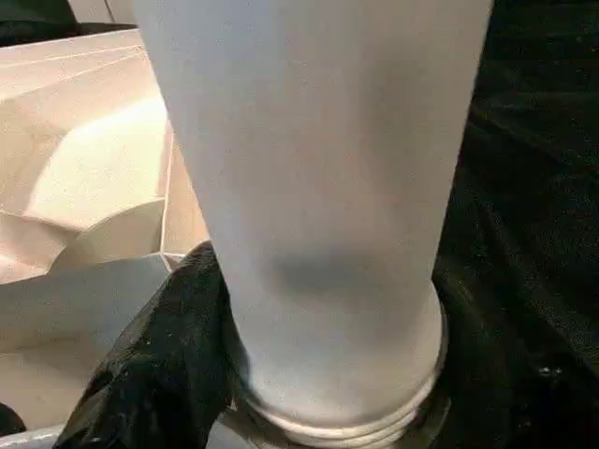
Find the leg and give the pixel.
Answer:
(308,188)

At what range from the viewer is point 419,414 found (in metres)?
0.077
